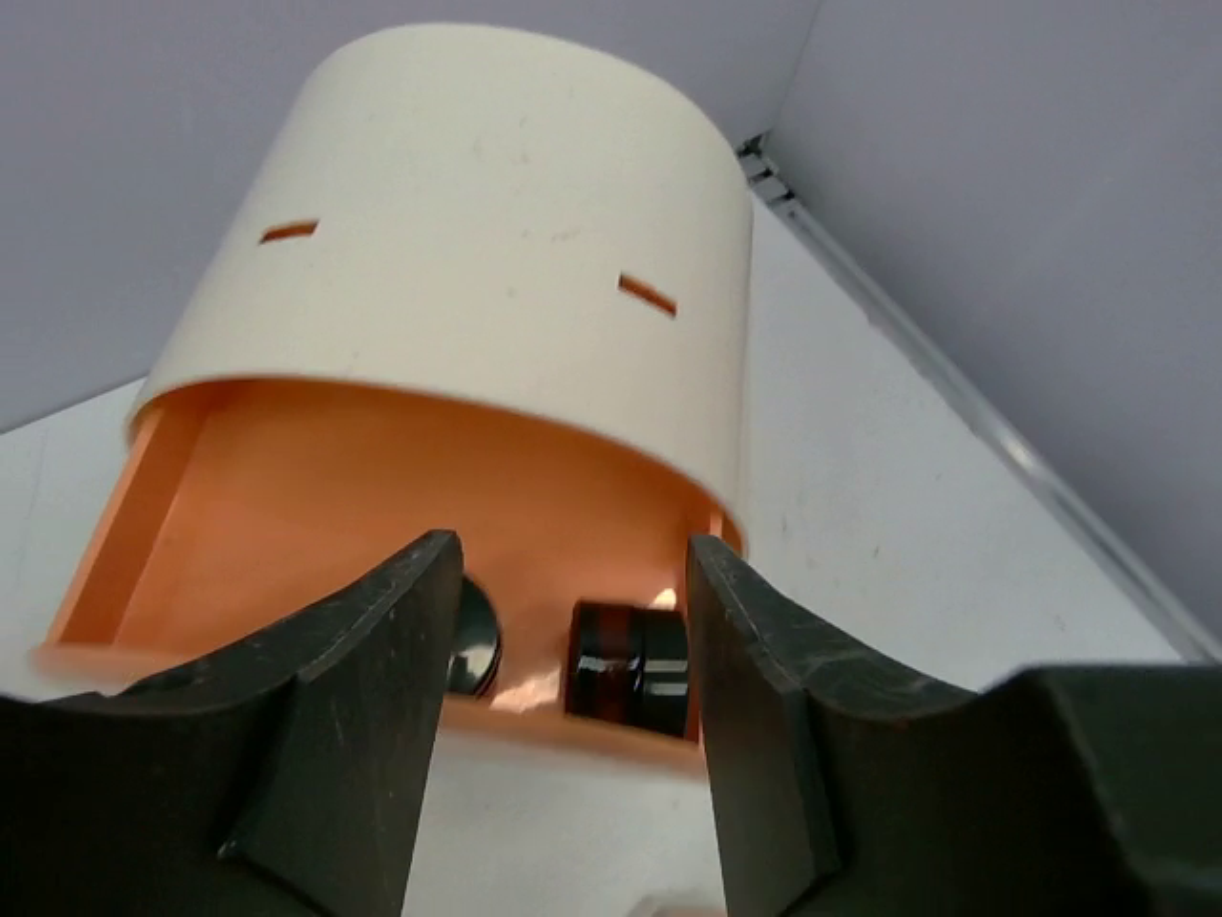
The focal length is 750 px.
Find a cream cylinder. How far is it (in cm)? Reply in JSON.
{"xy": [478, 230], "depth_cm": 22.8}
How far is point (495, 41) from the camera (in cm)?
27.4
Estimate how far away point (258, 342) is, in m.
0.211
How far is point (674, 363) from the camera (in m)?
0.232
